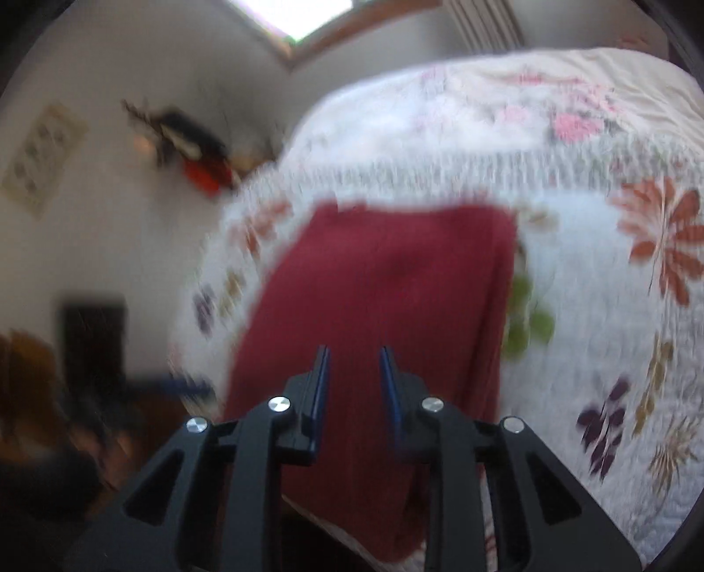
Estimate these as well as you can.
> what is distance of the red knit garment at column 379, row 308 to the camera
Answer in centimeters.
17.0 cm.
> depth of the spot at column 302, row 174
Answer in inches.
23.2 in.
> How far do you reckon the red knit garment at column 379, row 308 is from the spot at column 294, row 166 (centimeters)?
105.9 cm.
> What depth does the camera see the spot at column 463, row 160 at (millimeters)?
381 mm.
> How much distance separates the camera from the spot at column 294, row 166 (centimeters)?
104.5 cm.
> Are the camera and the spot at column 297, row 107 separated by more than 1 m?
Yes.
